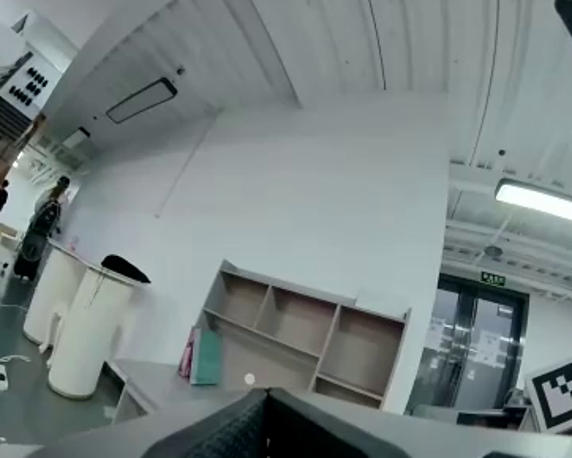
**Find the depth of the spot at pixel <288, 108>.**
6.3ft

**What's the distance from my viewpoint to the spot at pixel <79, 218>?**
8.9ft

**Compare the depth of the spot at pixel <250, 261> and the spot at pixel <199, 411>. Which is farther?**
The spot at pixel <250, 261>

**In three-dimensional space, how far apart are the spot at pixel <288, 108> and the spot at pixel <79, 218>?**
10.2ft

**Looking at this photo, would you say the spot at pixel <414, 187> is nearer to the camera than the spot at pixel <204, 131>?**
Yes

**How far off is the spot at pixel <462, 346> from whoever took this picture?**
8.8ft

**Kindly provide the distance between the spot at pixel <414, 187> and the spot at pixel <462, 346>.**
9.8ft

